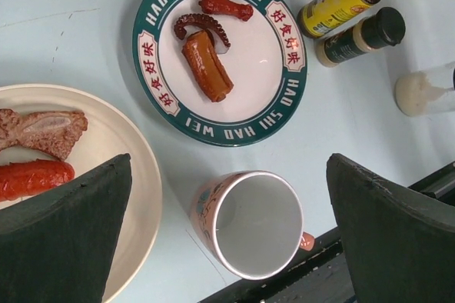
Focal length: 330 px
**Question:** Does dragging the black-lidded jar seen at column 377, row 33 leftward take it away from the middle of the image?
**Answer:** no

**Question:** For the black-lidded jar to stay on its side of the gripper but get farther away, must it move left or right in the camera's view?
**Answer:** right

